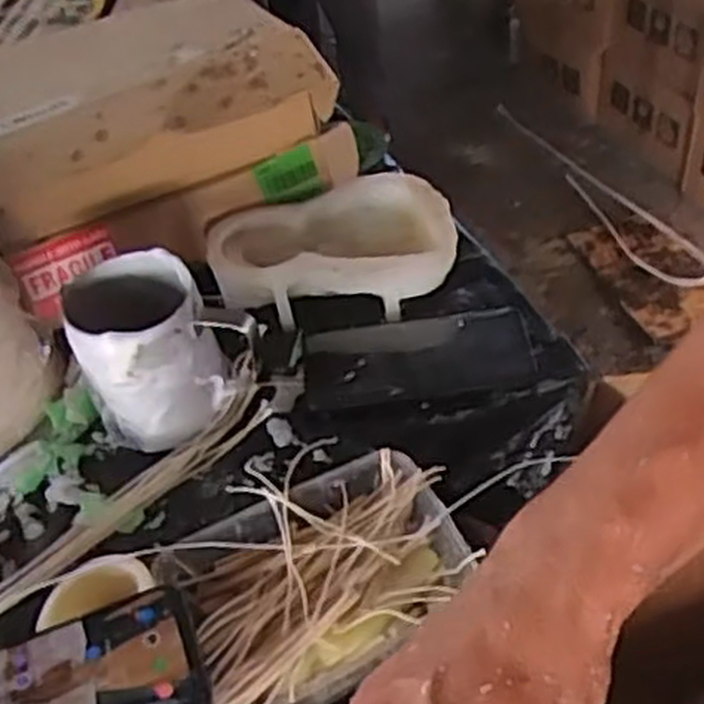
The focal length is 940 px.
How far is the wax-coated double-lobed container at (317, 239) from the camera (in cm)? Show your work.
Endpoints: (220, 292), (455, 221)
True span: about 18.9 cm
Apparent span = sqrt((455 - 220)^2 + (292 - 221)^2) = 245 px
Distance = focal length * true span / apparent span = 940 * 18.9 / 245 = 72.5 cm
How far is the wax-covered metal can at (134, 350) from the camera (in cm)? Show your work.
Endpoints: (107, 259), (185, 441)
True span: about 12.8 cm
Apparent span = sqrt((185 - 107)^2 + (441 - 259)^2) = 198 px
Distance = focal length * true span / apparent span = 940 * 12.8 / 198 = 60.8 cm
